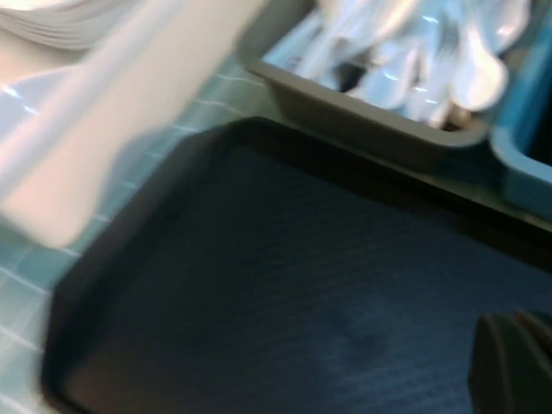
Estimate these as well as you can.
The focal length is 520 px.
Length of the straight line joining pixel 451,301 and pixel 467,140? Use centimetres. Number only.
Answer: 12.8
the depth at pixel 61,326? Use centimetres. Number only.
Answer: 41.5
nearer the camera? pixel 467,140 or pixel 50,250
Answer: pixel 467,140
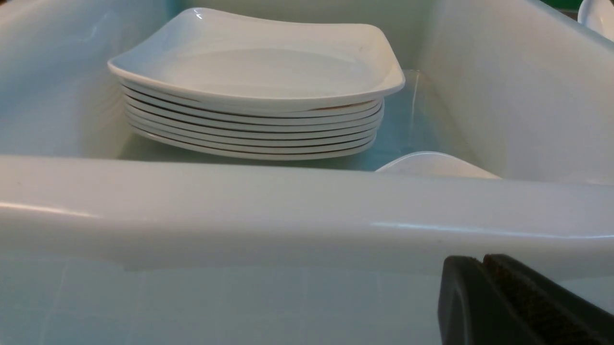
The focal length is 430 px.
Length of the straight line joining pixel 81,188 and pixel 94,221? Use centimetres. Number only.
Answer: 1.2
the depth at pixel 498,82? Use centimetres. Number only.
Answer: 40.2
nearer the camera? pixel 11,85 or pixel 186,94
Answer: pixel 11,85
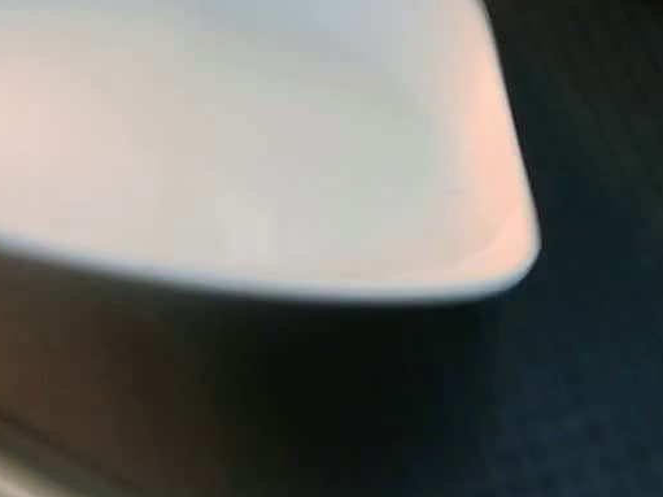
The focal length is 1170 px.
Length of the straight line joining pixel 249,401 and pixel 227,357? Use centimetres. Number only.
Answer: 1.9
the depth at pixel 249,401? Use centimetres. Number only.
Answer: 40.7
